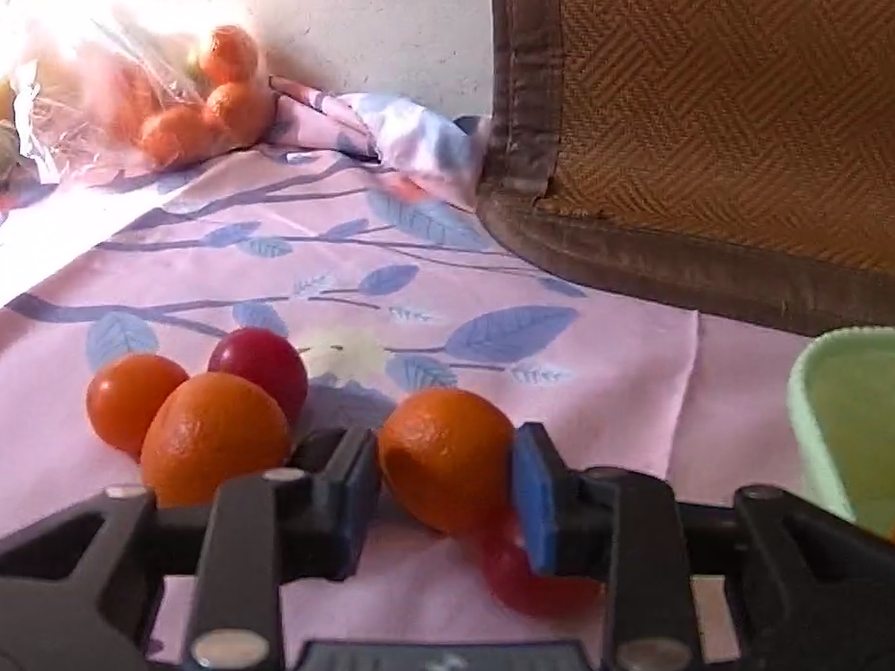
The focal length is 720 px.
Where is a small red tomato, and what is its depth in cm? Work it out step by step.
Position in the image: (257, 355)
Edges: (223, 338), (305, 393)
Size in the image = sqrt((305 - 223)**2 + (393 - 338)**2) = 99 px
Real size ~ 2.8 cm
Depth = focal length * real size / size in the image = 720 * 2.8 / 99 = 20.4 cm
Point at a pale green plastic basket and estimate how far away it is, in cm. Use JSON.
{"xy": [871, 398], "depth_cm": 16.7}
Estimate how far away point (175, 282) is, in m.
0.267
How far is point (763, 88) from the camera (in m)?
0.301
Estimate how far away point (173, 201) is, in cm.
31.8
